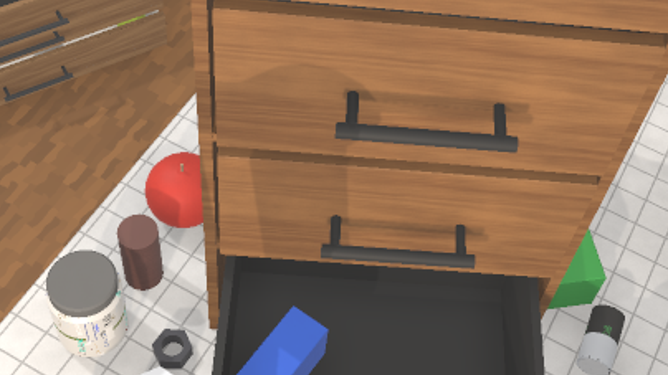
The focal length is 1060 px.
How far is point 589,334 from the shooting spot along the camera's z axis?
1.018 metres

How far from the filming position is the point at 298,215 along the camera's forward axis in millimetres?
821

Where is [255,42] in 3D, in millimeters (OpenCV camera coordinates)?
(-49, -90, 651)

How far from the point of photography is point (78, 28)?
2.230 metres

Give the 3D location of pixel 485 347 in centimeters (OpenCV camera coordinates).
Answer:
(14.5, 15.3, 101.9)

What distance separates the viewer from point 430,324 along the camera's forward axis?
1028mm

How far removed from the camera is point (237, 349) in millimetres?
1001

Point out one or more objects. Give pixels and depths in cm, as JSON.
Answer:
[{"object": "jar", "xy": [86, 303], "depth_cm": 92.5}, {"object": "cylinder", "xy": [141, 251], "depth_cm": 97.9}, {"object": "battery", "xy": [601, 341], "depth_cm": 100.8}]

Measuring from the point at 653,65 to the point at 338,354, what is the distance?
467 millimetres

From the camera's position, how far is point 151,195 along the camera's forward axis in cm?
104.0

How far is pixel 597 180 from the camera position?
2.582 ft

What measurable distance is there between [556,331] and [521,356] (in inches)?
4.71

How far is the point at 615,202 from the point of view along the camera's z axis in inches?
44.67
